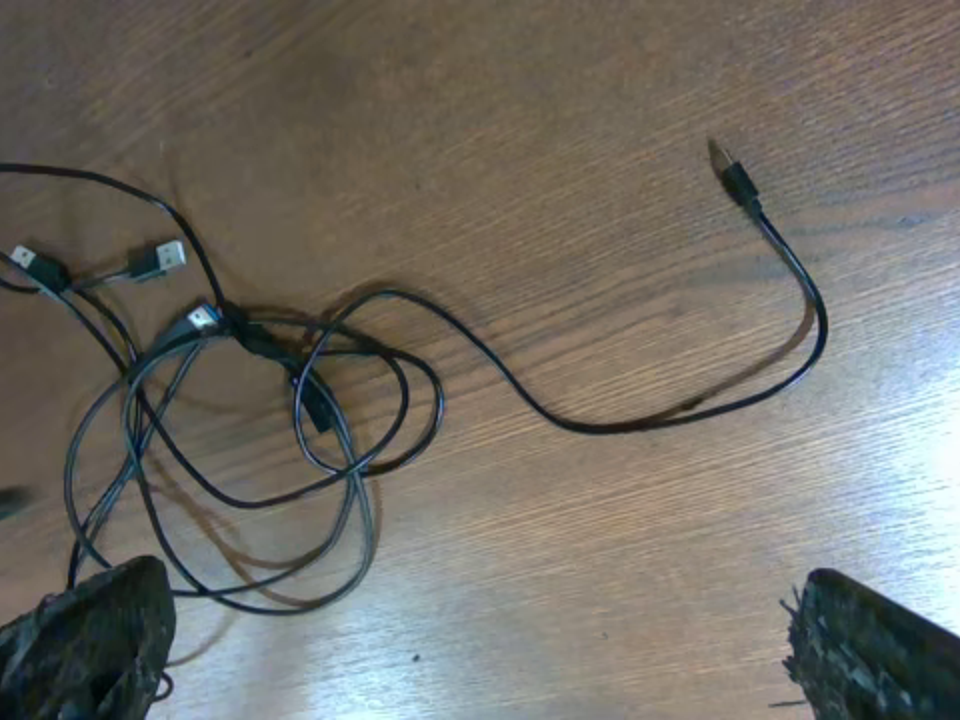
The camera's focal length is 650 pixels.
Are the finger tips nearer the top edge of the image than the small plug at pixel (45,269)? No
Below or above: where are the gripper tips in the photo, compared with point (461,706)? Above
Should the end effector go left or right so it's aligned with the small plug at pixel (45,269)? Left
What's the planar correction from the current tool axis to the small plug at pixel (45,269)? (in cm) Left 24.5 cm, then down 3.1 cm
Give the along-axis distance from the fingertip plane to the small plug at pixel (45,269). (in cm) 26.6 cm
